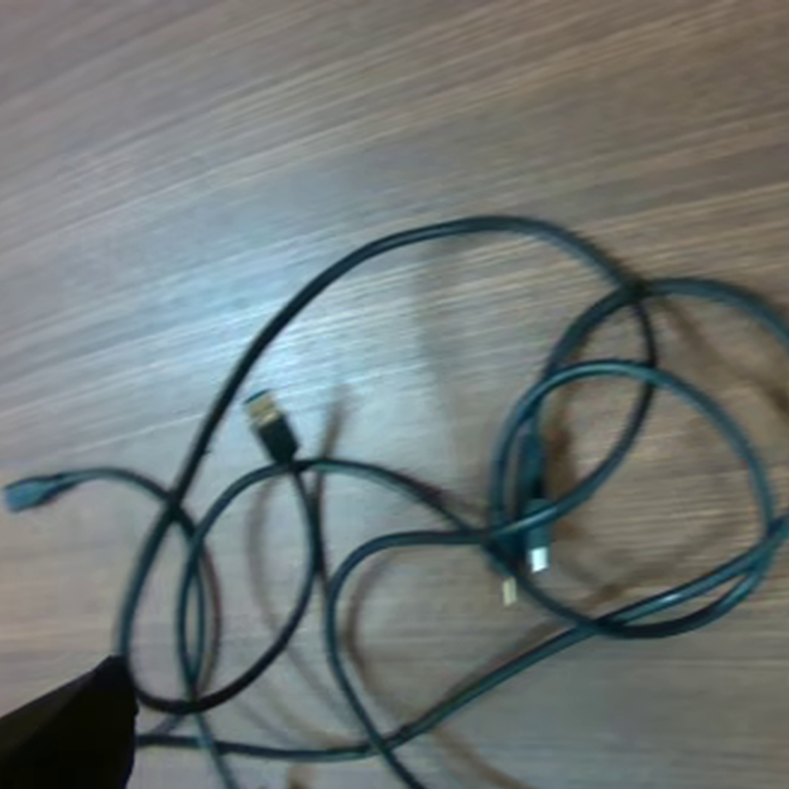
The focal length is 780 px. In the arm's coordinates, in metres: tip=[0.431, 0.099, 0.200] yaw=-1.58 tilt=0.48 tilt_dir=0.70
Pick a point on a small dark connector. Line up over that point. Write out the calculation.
Small dark connector: pixel (264, 416)
Going straight down, the gripper lands at: (692, 485)
Gap right in the picture ≈ -0.192 m
Gap up in the picture ≈ 0.022 m
Picture right, in the arm's axes = (cos(yaw), sin(yaw)) = (cos(-1.58), sin(-1.58)) = (-0.009, -1.000)
Picture up, in the arm's axes = (-sin(yaw), cos(yaw)) = (1.000, -0.009)
Move = gap right · picture right + gap up · picture up = -0.192 · (-0.009, -1.000) + 0.022 · (1.000, -0.009) = (0.024, 0.192) m
Target = tip + move = (0.431, 0.099) + (0.024, 0.192) = (0.455, 0.291) m
Length of the move = √(0.024² + 0.192²) = 0.193 m
Already lined up (within 0.02 m)? 0.193 ≥ 0.02, so no
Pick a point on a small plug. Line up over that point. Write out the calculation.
Small plug: pixel (29, 492)
Going straight down, the gripper lands at: (692, 485)
Gap right in the picture ≈ -0.345 m
Gap up in the picture ≈ -0.022 m
Picture right, in the arm's axes = (cos(yaw), sin(yaw)) = (cos(-1.58), sin(-1.58)) = (-0.009, -1.000)
Picture up, in the arm's axes = (-sin(yaw), cos(yaw)) = (1.000, -0.009)
Move = gap right · picture right + gap up · picture up = -0.345 · (-0.009, -1.000) + (-0.022) · (1.000, -0.009) = (-0.019, 0.345) m
Target = tip + move = (0.431, 0.099) + (-0.019, 0.345) = (0.412, 0.444) m
Length of the move = √((-0.019)² + 0.345²) = 0.346 m
Already lined up (within 0.02 m)? 0.346 ≥ 0.02, so no
